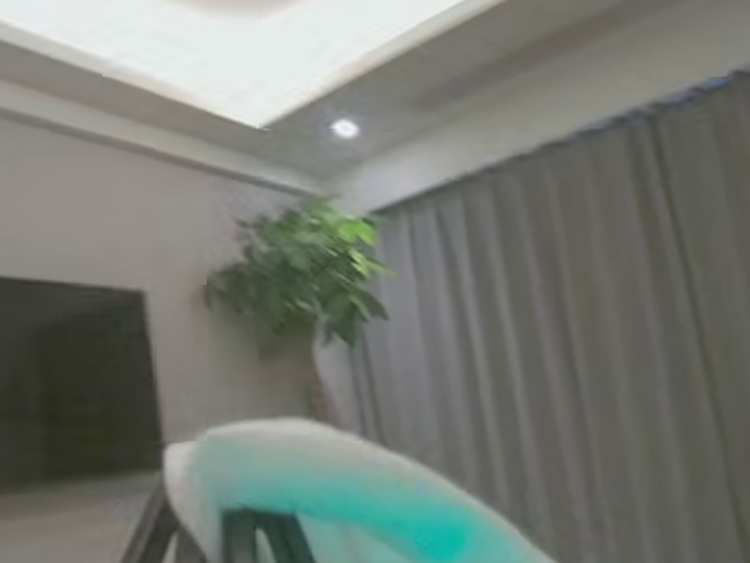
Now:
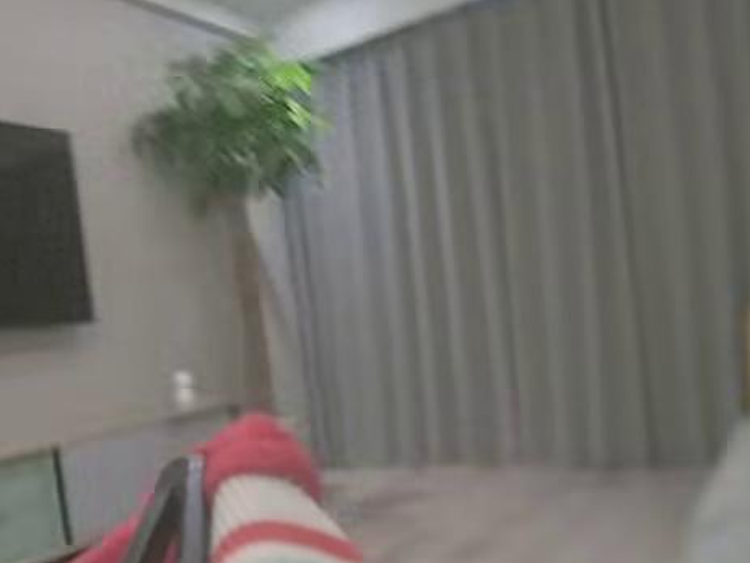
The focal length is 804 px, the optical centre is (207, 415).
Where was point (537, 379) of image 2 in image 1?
[623, 520]
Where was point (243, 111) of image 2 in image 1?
[308, 263]
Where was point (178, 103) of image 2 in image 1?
[245, 258]
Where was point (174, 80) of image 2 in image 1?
[242, 237]
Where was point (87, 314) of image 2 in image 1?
[160, 462]
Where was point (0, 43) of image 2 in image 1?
[81, 213]
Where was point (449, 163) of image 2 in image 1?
[515, 305]
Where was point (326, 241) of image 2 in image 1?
[394, 382]
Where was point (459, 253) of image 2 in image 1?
[531, 392]
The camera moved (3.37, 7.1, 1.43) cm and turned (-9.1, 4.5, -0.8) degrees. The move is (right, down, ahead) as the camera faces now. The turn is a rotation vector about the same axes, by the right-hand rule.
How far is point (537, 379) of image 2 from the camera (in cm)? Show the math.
Match in image 1: (623, 520)
Lens distortion: small
With the camera's turn undone = (623, 520) rotated by (9.1, -4.5, 0.8) degrees = (542, 395)
Disparity in y = 395 - 379 = 16 px
Pixels from centre = 395 - 415 = -20 px
Depth = (focal length · move down - pixels from centre · move ahead) / disparity = (804 · 7.1 - (-20) · 1.43) / 16 = (5708.4 - (-28.6)) / 16 = 5737 / 16 = 358.6 cm
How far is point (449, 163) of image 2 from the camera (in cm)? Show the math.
Match in image 1: (515, 305)
Lens distortion: small
With the camera's turn undone = (515, 305) rotated by (9.1, -4.5, 0.8) degrees = (456, 180)
Disparity in y = 180 - 163 = 17 px
Pixels from centre = 180 - 415 = -235 px
Depth = (focal length · move down - pixels from centre · move ahead) / disparity = (804 · 7.1 - (-235) · 1.43) / 17 = (5708.4 - (-336.05)) / 17 = 6044.45 / 17 = 355.6 cm
